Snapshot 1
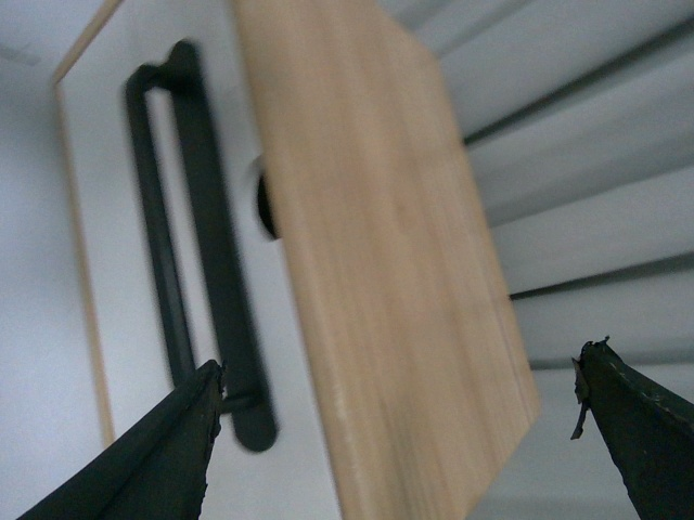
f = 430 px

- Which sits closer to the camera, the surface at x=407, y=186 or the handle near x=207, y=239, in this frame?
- the handle near x=207, y=239
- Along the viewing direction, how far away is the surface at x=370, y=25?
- 33.5 centimetres.
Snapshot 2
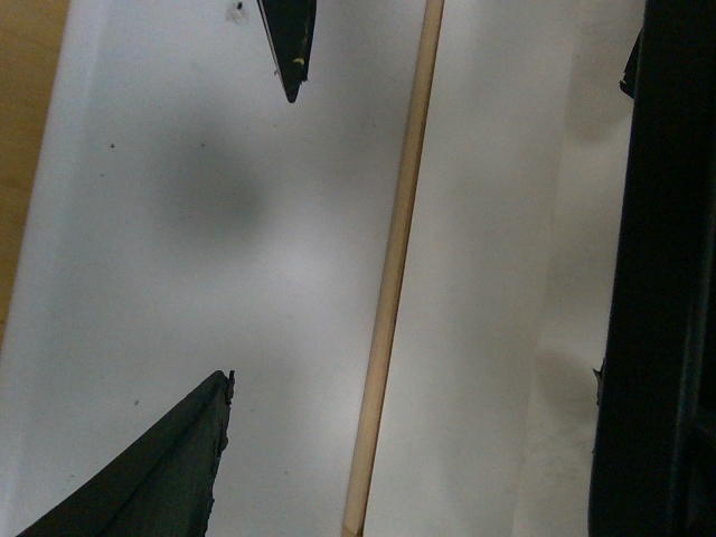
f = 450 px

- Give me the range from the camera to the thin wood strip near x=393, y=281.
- The camera is 26.0 centimetres from the thin wood strip near x=393, y=281.
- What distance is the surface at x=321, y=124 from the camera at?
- It's 22.9 centimetres away.
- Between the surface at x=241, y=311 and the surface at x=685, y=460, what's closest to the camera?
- The surface at x=685, y=460 is nearer.
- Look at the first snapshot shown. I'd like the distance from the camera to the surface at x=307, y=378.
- About 17.7 centimetres from the camera.
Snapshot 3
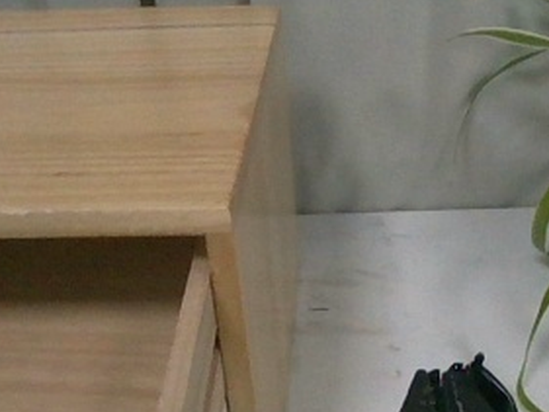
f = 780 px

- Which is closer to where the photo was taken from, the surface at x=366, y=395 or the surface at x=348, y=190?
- Closer: the surface at x=366, y=395
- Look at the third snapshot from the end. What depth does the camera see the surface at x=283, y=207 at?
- Approximately 18.5 centimetres.
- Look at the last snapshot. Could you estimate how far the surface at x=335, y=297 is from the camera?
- The camera is 59.4 centimetres from the surface at x=335, y=297.
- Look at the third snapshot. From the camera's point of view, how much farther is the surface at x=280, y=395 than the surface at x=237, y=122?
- 8.9 centimetres, approximately.
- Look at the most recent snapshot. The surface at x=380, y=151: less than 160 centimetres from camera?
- yes
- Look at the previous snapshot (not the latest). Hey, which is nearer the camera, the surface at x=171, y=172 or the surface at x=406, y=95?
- The surface at x=171, y=172 is nearer the lens.
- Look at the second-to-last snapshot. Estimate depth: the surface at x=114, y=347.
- I'd estimate 17.9 centimetres.
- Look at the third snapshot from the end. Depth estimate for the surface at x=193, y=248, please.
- I'd estimate 21.4 centimetres.
